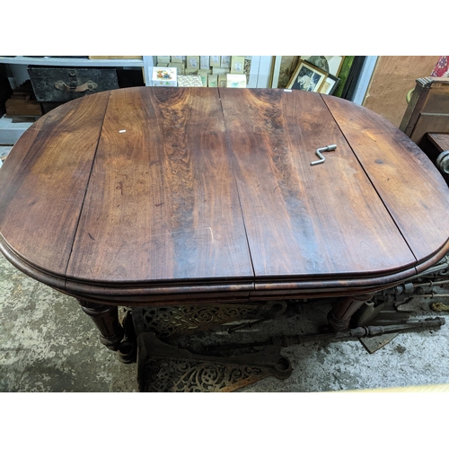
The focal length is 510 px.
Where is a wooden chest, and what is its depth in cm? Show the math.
Position in the image: (70, 82)
Opposite edges: (31, 83), (117, 79)
Apparent size = √((117 - 31)² + (83 - 79)²) = 86 px
Physical size ≈ 52.5 cm
Distance from the camera = focal length × physical size / apparent size = 510 × 52.5 / 86 = 311.3 cm
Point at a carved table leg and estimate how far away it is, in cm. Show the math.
Position in the image: (105, 322)
Opposite edges: (80, 299), (118, 345)
Apparent size = √((118 - 80)² + (345 - 299)²) = 60 px
Physical size ≈ 24.9 cm
Distance from the camera = focal length × physical size / apparent size = 510 × 24.9 / 60 = 211.7 cm
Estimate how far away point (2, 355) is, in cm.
235.8
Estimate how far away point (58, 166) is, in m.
2.063
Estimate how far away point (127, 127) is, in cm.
224.6
